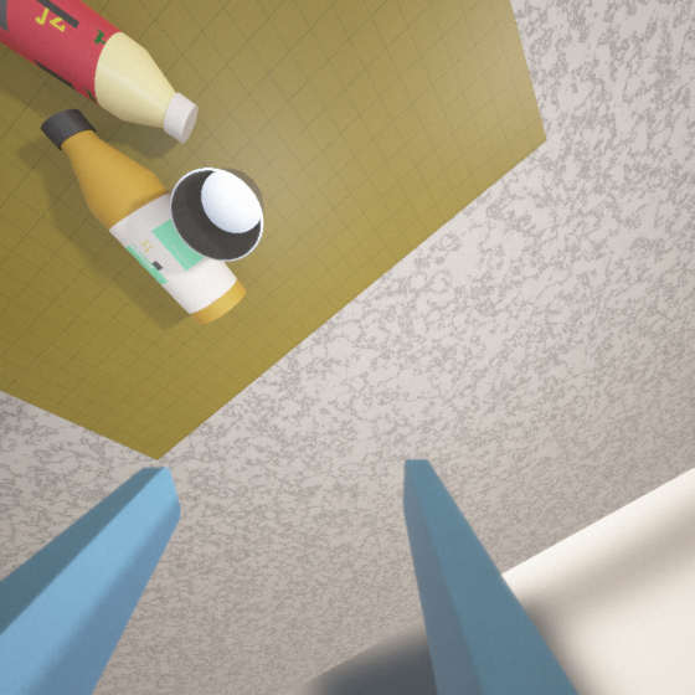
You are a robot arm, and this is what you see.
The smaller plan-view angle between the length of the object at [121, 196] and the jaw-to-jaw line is 64 deg.
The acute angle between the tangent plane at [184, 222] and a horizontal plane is 89 deg.
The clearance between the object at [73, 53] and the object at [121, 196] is 1 cm.
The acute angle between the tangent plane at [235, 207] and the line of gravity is 90 deg.
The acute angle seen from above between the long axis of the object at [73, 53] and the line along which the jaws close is 36 deg.
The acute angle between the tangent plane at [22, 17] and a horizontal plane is 7 deg.
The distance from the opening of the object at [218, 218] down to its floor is 10 cm.
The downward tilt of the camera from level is 56 deg.
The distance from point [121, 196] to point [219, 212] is 8 cm.
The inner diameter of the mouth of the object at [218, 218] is 6 cm.
